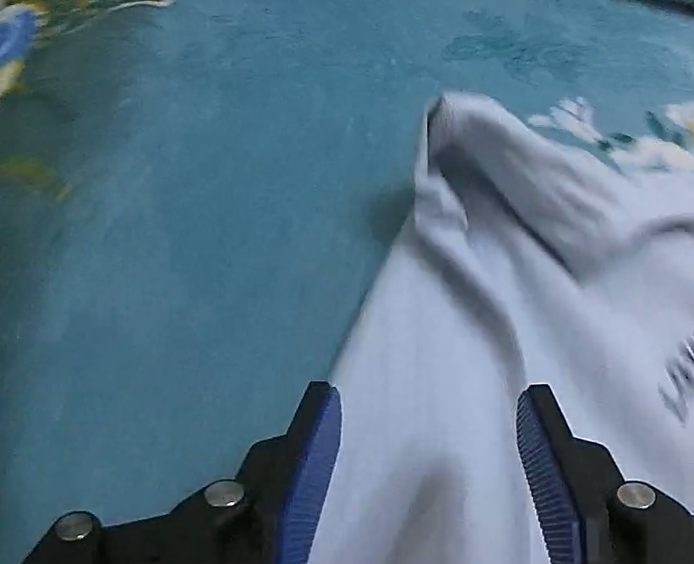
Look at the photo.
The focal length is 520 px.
Q1. what depth is point (647,15) at
A1. 337 mm

Q2. How far is point (17,533) to point (350,354)?
A2. 143 mm

Q3. What distance separates point (569,98) from the camera?
A3. 274 mm

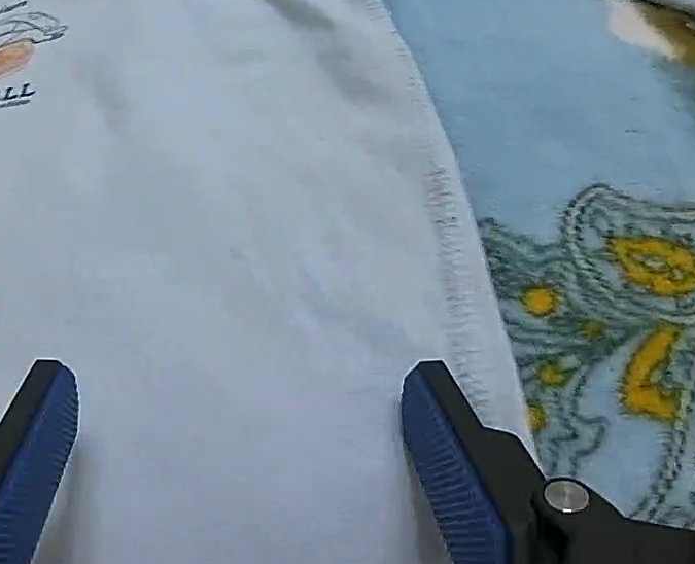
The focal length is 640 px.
Q4. what depth is point (267,554) at
A4. 119 mm

Q5. How far is point (267,554) to point (130,146)?
A5. 123 mm

Q6. What distance separates point (249,522) from the camera?
A6. 122 mm

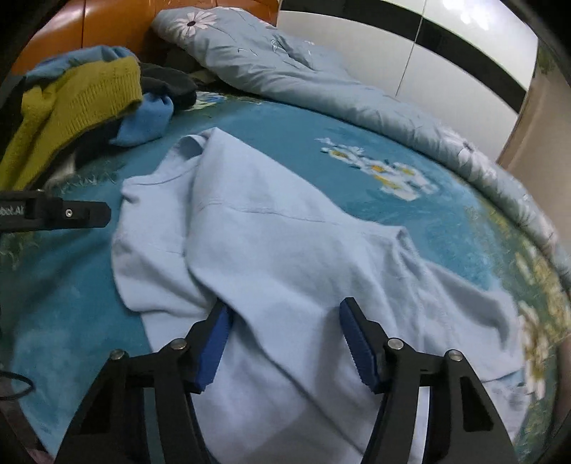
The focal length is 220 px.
Q7. what depth is point (184,366) at
A7. 64 mm

Q8. How far is point (184,366) to point (235,71)?
A8. 636 mm

Q9. What distance separates point (220,92) from the camera?
A9. 494 mm

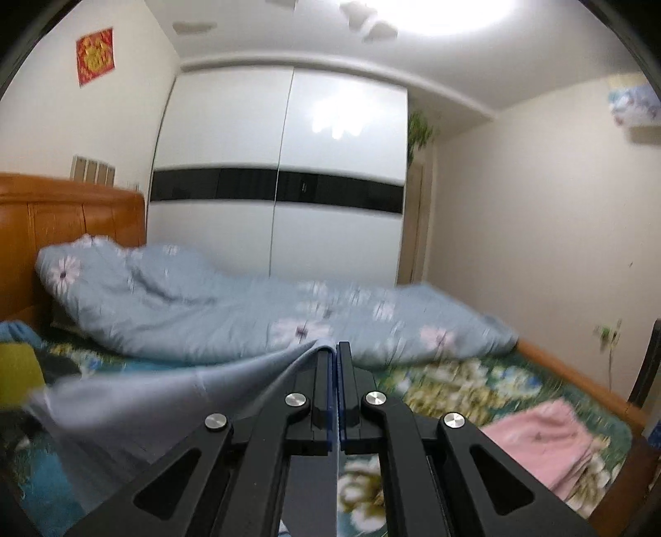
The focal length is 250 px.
Q10. what depth is point (245,245) at
A10. 1819 mm

Q11. How far is point (245,245) to point (424,405)?
A11. 1653 mm

Q12. What distance separates point (277,158) from the camera?
A12. 1729 mm

